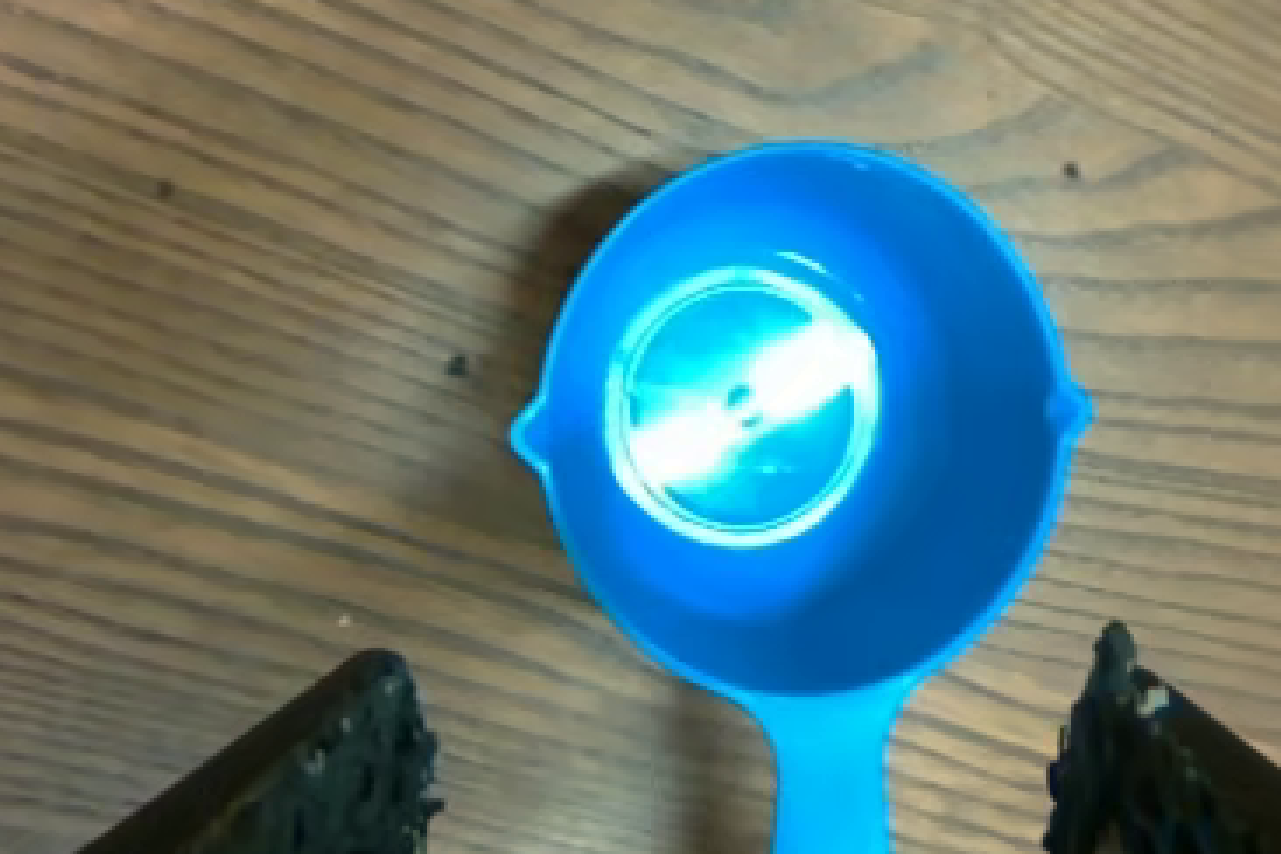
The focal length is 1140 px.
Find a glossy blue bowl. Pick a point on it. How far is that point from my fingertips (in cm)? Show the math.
Where the fingertips would meet: at (756, 717), depth: about 9.5 cm
Glossy blue bowl: at (799, 428), depth: about 21.2 cm
Forward = object depth - fingertip depth = 21.2 - 9.5 = 11.7 cm
Right of the fingertips: about 0.7 cm
Down from the fingertips: about -1.3 cm
Straight-line distance = sqrt(forward^2 + right^2 + down^2) = sqrt(11.7^2 + 0.7^2 + (-1.3)^2) = 11.8 cm
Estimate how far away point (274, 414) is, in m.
0.20
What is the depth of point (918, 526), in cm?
19.9
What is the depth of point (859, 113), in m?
0.23
